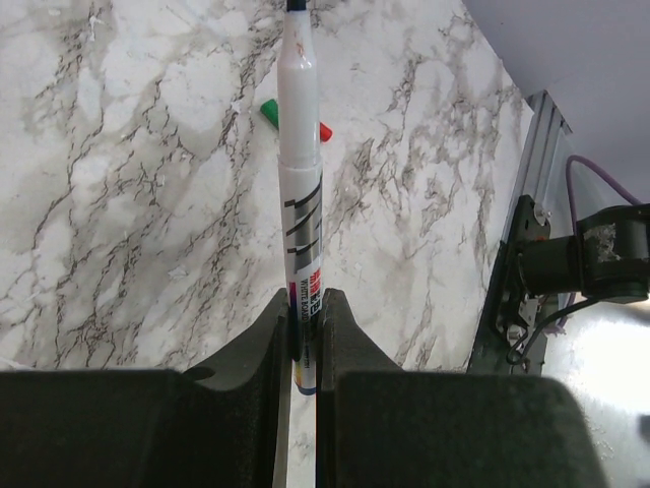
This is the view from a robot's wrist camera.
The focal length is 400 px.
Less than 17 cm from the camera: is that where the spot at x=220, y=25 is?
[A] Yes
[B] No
B

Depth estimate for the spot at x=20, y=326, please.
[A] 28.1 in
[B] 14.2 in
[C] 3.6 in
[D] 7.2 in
D

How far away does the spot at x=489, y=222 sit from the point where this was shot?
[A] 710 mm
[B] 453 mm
B

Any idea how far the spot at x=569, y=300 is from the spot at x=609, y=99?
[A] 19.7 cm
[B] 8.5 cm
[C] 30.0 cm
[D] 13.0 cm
C

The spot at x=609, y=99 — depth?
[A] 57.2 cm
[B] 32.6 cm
A

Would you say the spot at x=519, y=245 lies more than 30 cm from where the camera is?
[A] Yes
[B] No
A

